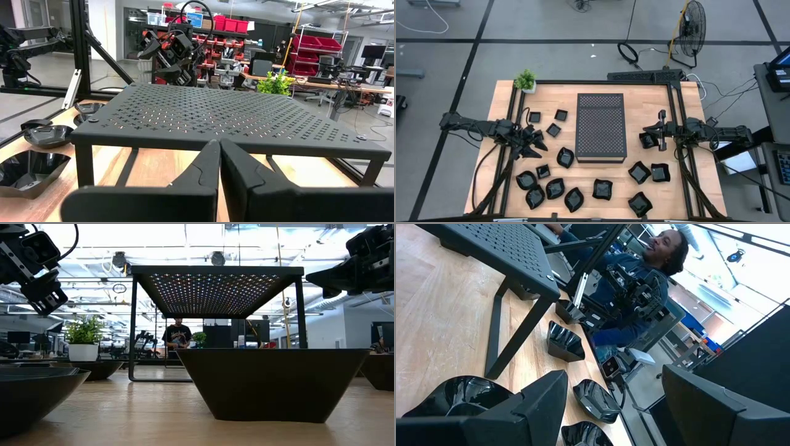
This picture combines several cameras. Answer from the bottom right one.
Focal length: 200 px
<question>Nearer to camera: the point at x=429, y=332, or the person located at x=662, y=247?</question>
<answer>point at x=429, y=332</answer>
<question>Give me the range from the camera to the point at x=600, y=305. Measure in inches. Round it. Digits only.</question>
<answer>38</answer>
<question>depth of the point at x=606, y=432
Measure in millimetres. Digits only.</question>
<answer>350</answer>
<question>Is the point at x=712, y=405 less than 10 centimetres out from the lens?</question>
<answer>Yes.</answer>
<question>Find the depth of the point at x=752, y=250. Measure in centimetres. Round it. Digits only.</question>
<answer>313</answer>
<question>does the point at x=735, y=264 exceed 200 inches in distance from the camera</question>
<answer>No.</answer>
